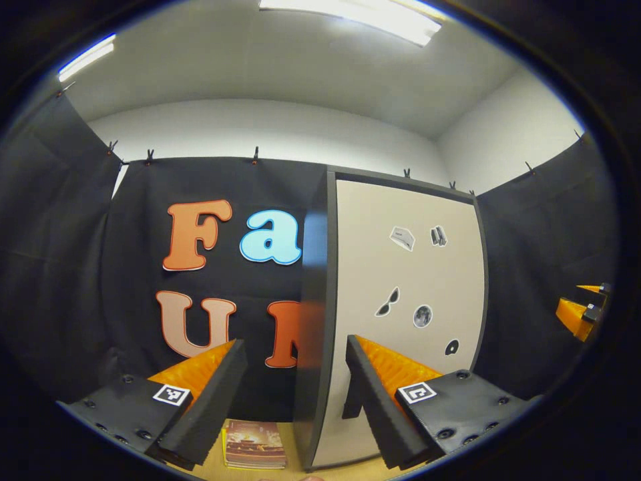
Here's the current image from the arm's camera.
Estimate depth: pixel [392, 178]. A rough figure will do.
0.38 metres
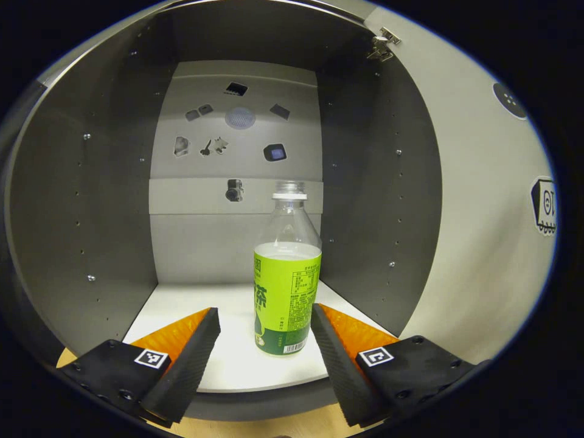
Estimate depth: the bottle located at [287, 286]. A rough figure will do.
0.16 metres
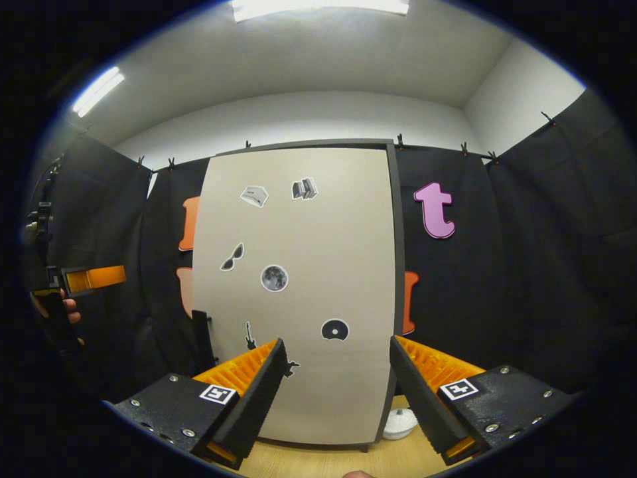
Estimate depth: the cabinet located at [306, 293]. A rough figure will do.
0.31 metres
